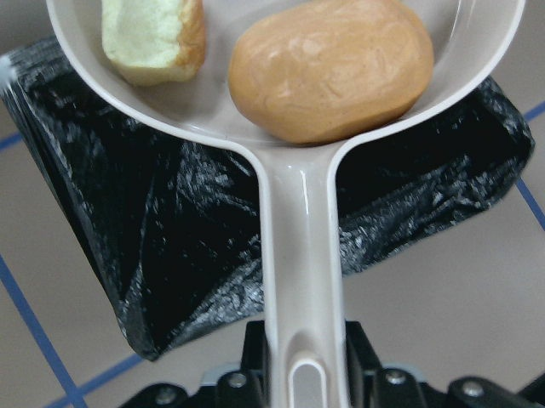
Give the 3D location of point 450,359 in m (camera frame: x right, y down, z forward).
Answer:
(0.176, 0.157, 0.397)

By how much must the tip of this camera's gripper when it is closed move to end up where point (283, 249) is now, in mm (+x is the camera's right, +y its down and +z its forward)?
(-8, -40, -6)

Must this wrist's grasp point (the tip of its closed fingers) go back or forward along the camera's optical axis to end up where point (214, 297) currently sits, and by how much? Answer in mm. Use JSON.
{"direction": "forward", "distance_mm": 116}

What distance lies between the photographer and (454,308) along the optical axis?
40.1 centimetres

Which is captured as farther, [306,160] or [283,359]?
[306,160]

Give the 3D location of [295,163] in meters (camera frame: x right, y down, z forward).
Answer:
(0.009, -0.017, 0.162)

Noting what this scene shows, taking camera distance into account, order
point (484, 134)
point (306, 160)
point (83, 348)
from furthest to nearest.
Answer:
point (83, 348) > point (484, 134) > point (306, 160)

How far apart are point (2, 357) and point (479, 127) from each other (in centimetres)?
43.5

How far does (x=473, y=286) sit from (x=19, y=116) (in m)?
0.429

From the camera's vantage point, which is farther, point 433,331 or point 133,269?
point 433,331

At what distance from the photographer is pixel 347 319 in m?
0.386

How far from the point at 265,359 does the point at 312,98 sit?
0.108 meters

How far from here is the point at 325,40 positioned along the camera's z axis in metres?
0.173

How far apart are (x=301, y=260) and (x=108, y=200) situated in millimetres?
171

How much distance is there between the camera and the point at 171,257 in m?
0.273

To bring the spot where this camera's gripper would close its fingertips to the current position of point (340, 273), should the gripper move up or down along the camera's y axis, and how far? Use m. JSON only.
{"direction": "up", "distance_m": 0.032}

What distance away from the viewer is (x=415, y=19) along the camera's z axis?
0.182 metres

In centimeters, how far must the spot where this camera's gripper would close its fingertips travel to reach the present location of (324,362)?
2.1

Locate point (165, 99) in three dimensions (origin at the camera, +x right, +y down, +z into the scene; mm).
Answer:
(-60, -58, 220)

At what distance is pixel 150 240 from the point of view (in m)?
0.271

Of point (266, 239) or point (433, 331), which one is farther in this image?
point (433, 331)

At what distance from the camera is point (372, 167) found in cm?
28.8

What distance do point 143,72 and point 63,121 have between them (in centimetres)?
9.8

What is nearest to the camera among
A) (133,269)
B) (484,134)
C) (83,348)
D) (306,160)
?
(306,160)

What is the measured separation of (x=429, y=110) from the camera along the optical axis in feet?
0.544

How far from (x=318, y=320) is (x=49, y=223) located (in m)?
0.304

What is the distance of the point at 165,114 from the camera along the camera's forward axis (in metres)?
0.216
